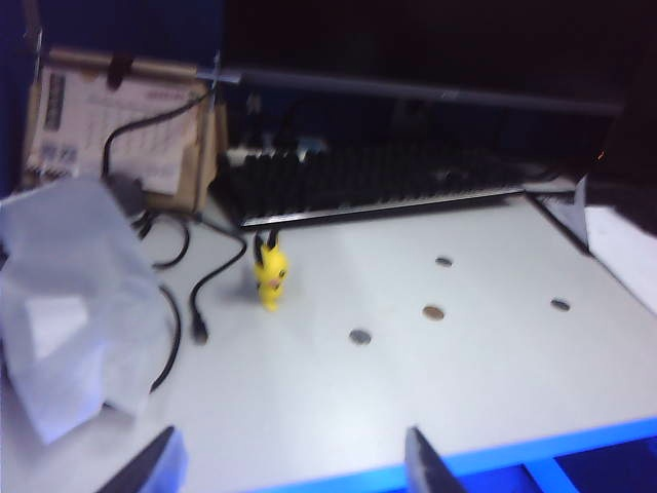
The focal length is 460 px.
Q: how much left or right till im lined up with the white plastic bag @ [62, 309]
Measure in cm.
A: Estimate: 18.9 centimetres left.
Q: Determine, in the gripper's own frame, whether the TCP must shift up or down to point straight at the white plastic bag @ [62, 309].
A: Move down.
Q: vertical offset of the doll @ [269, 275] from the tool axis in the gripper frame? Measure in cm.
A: You'd move 13.1 centimetres down.
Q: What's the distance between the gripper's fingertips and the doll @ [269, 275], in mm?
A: It's 301 millimetres.
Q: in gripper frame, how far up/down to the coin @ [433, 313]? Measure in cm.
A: Go 18.8 centimetres down.
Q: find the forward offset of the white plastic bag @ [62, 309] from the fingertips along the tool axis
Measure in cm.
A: About 20.5 centimetres, forward only.
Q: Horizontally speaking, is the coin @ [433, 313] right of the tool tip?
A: yes
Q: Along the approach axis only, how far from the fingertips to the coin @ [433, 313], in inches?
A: 11.4 inches from the fingertips.
